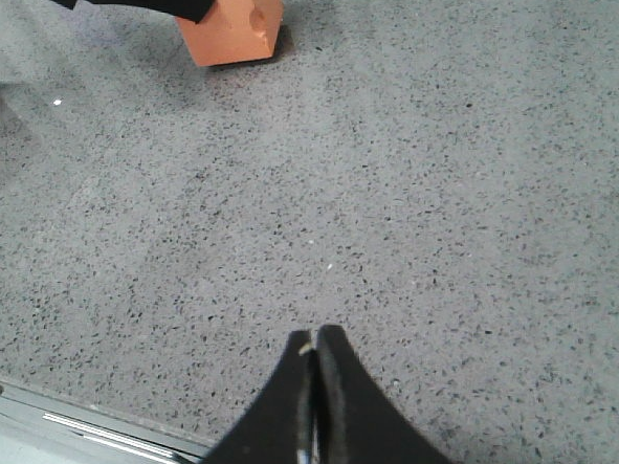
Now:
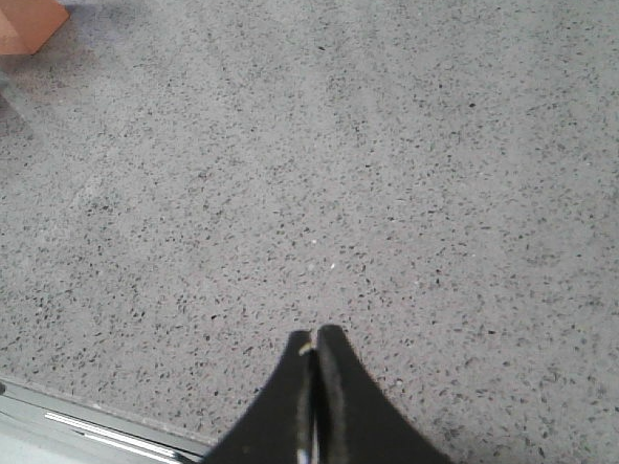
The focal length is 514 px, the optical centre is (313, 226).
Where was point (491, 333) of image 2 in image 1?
[488, 333]
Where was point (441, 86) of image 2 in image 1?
[438, 86]
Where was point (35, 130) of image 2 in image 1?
[32, 131]
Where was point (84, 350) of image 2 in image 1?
[81, 351]
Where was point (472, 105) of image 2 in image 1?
[469, 105]
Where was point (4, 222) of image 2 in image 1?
[1, 223]
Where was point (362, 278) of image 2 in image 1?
[359, 278]
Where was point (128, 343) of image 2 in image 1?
[125, 343]
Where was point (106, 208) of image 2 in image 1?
[103, 209]
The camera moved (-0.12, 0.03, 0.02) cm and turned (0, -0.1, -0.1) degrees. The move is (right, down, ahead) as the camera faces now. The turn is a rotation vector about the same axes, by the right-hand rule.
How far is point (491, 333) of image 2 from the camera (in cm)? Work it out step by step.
Match in image 1: (488, 333)
Lens distortion: small
Without the rotation = (488, 333) rotated by (0, 0.1, 0.1) degrees = (489, 333)
Disparity in x = 489 − 491 = -2 px, too small to triangulate
Estimated depth ≈ 22.2 cm
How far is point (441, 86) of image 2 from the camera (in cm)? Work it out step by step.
Match in image 1: (438, 86)
Lens distortion: small
Without the rotation = (438, 86) rotated by (0, 0.1, 0.1) degrees = (439, 86)
Disparity in x = 439 − 441 = -2 px, too small to triangulate
Estimated depth ≈ 32.3 cm
